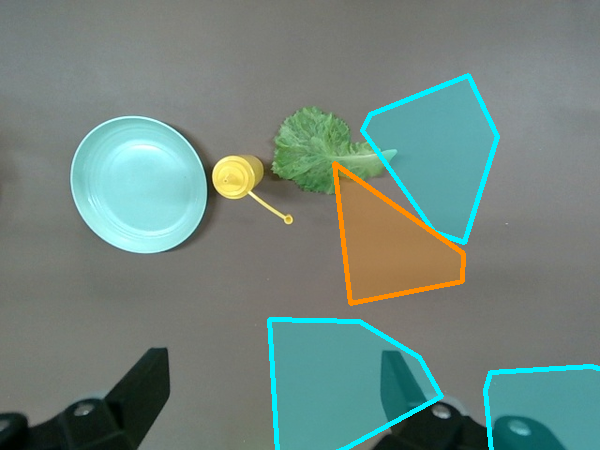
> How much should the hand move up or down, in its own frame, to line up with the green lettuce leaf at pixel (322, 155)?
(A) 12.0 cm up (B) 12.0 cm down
(A)
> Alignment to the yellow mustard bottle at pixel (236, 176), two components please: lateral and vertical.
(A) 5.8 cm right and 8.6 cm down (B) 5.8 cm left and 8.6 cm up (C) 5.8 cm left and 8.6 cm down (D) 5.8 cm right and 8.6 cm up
(B)
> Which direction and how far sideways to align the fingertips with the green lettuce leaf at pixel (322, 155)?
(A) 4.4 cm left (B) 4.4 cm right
(B)
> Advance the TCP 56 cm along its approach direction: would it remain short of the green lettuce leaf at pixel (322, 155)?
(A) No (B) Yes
(A)
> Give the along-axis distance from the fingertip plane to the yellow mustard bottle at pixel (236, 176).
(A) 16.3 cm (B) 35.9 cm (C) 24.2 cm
(C)
